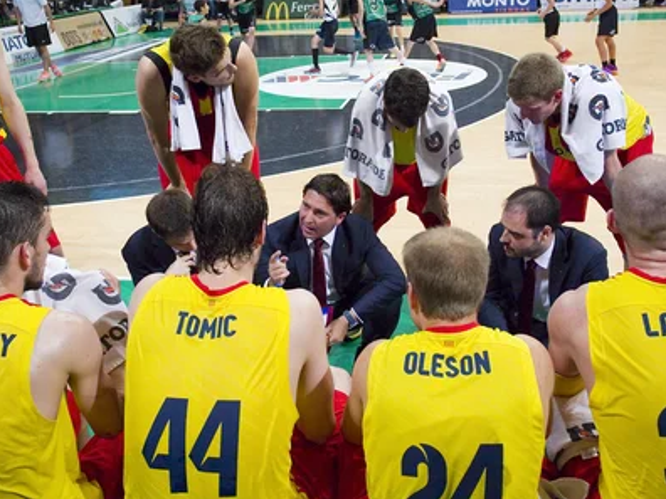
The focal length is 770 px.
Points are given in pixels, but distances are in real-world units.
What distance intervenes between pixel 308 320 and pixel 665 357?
894 mm

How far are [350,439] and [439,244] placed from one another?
2.22 ft

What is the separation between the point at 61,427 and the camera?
206cm

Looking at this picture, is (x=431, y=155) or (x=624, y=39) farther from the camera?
(x=624, y=39)

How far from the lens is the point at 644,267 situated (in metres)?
2.13

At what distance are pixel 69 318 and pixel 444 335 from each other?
0.99 meters

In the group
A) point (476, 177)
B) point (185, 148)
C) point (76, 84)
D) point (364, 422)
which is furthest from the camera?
point (76, 84)

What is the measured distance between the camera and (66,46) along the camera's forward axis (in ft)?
58.2

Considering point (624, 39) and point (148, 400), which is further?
point (624, 39)

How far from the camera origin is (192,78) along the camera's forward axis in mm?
3761

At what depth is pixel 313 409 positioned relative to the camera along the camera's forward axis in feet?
7.42

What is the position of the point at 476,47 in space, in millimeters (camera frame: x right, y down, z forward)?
(2832, -3980, 15298)

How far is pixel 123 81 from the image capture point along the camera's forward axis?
13.4 metres

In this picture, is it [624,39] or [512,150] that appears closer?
[512,150]

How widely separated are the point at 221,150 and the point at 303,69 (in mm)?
9794

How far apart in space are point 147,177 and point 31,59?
10064 millimetres

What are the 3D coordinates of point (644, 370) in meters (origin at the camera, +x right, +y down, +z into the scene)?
(0.77, 0.30, 1.93)

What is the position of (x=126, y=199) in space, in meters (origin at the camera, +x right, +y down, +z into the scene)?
(-1.88, -0.46, 7.00)

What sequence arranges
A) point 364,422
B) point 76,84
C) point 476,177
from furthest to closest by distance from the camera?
point 76,84
point 476,177
point 364,422

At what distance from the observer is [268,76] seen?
1317cm

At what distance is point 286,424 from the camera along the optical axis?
2009 mm

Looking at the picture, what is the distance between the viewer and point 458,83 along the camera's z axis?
11.8 metres

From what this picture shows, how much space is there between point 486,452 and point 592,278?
6.23 feet
